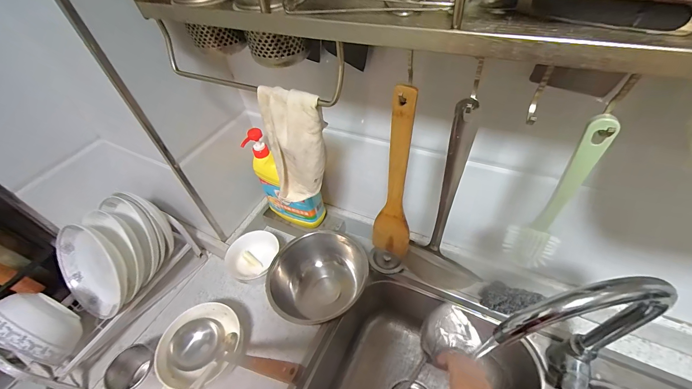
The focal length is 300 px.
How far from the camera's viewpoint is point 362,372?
675 millimetres

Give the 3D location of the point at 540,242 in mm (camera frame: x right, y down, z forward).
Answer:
(237, 59, 360)

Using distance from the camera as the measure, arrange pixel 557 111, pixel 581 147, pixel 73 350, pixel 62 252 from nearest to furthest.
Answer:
pixel 581 147 < pixel 557 111 < pixel 73 350 < pixel 62 252

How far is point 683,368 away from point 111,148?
1214 millimetres

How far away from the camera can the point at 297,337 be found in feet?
1.968

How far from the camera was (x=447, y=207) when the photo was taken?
38.8 centimetres

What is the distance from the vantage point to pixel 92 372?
0.586 m

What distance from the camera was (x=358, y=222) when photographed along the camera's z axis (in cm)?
74.7

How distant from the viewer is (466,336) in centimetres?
50.1

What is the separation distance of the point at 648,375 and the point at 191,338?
824 mm

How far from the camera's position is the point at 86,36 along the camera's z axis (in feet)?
1.226

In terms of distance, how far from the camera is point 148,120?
47.1cm

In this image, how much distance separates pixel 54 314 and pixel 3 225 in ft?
0.799

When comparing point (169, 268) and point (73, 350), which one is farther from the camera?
point (169, 268)

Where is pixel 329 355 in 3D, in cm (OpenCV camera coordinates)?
(-3.5, 35.0, 64.4)

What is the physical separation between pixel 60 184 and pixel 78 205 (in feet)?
0.583

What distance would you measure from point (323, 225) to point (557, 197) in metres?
0.509

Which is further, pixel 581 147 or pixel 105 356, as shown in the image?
pixel 105 356

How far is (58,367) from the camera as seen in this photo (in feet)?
1.723

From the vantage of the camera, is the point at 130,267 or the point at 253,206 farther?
the point at 253,206

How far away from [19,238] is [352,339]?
2.823 feet

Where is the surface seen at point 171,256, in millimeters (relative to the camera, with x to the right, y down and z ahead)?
(-385, 136, 653)

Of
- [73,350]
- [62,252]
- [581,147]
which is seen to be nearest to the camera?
[581,147]
